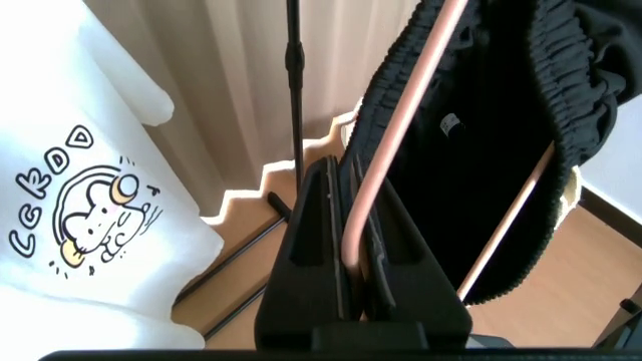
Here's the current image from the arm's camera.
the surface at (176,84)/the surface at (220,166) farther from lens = the surface at (220,166)
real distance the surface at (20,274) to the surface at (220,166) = 714 millimetres
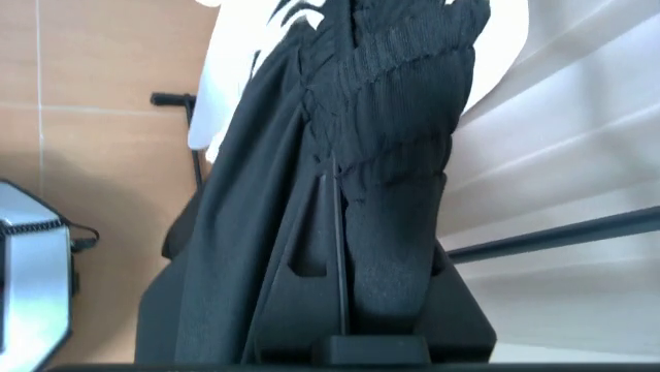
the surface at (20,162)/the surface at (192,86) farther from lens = the surface at (192,86)
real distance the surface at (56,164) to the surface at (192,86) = 541 millimetres
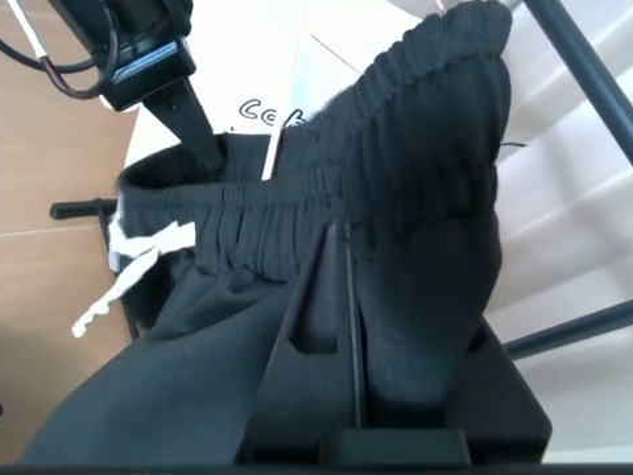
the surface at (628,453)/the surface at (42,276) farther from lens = the surface at (42,276)
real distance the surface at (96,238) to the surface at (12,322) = 307 millimetres
